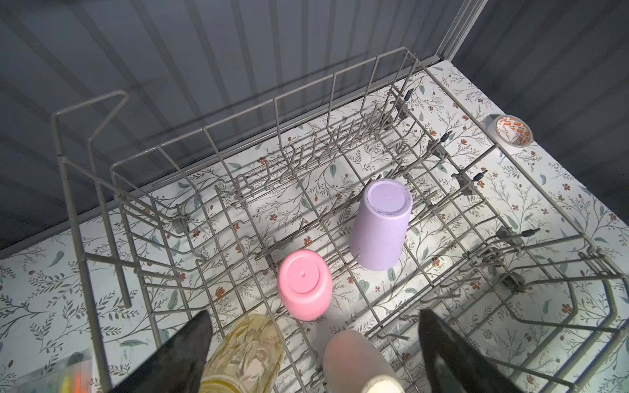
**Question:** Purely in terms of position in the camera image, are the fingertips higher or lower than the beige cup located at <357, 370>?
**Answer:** higher

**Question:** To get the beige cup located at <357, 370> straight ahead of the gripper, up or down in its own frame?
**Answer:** down

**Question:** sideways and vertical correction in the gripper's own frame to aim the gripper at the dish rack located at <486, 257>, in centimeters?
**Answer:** 31.5 cm to the right and 18.3 cm down

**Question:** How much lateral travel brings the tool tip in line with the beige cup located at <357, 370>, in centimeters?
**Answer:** 4.7 cm to the right

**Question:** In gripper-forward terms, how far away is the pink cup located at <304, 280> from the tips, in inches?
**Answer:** 5.0 in

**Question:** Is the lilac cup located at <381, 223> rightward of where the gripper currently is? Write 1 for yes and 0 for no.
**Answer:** 1

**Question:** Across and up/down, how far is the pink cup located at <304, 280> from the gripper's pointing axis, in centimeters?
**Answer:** 0.9 cm to the left and 10.7 cm down

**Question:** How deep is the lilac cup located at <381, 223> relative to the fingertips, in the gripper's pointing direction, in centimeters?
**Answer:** 16.5 cm

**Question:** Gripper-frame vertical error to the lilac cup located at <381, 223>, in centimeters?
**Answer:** 6.0 cm down

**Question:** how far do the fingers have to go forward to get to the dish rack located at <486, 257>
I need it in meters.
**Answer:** 0.246 m

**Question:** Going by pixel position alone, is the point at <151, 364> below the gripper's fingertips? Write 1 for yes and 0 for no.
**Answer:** 1

